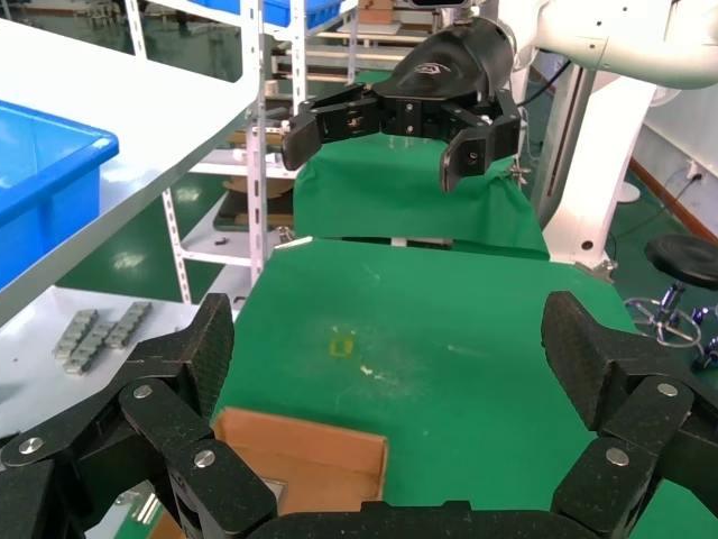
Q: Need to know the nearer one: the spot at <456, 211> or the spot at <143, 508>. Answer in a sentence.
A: It's the spot at <143, 508>.
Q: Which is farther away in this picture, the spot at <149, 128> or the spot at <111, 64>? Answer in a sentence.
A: That's the spot at <111, 64>.
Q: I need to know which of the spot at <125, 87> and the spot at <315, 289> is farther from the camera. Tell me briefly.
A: Probably the spot at <315, 289>.
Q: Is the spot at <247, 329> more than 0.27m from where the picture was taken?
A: yep
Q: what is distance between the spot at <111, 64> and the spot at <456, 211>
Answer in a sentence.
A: It comes to 0.892m.
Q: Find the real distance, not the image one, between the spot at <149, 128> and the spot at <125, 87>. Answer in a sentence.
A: The distance is about 0.111m.
